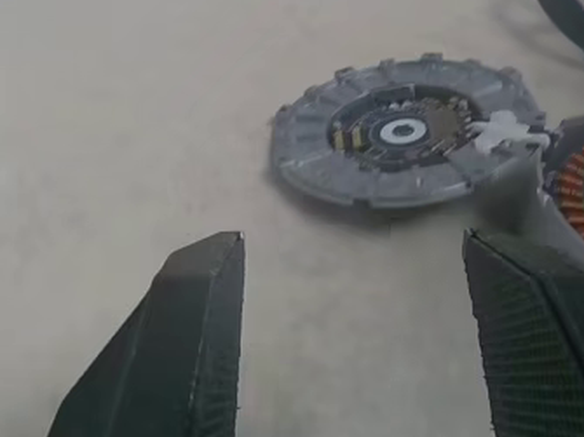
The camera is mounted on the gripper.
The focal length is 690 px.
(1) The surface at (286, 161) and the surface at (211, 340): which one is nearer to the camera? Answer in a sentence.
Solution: Comparing the surface at (286, 161) with the surface at (211, 340), the nearer to the camera is the surface at (211, 340).
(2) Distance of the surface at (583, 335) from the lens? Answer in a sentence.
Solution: Looking through the camera, the surface at (583, 335) is about 7.0 centimetres away.
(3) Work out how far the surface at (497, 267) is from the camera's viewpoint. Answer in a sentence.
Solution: Looking through the camera, the surface at (497, 267) is about 9.1 centimetres away.
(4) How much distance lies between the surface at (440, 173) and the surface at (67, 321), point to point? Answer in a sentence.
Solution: The segment joining the surface at (440, 173) and the surface at (67, 321) has a length of 10.8 centimetres.
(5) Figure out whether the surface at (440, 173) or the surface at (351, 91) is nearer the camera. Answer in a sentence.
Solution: Between the surface at (440, 173) and the surface at (351, 91), the nearer to the camera turns out to be the surface at (440, 173).
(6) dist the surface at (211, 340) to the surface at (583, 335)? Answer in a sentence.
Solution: The straight-line distance between the surface at (211, 340) and the surface at (583, 335) is 3.9 centimetres.
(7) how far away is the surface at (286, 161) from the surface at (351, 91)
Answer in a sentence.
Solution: The segment joining the surface at (351, 91) and the surface at (286, 161) has a length of 4.0 centimetres.
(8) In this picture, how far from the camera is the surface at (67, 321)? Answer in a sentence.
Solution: The z-distance from the camera to the surface at (67, 321) is 17.9 centimetres.
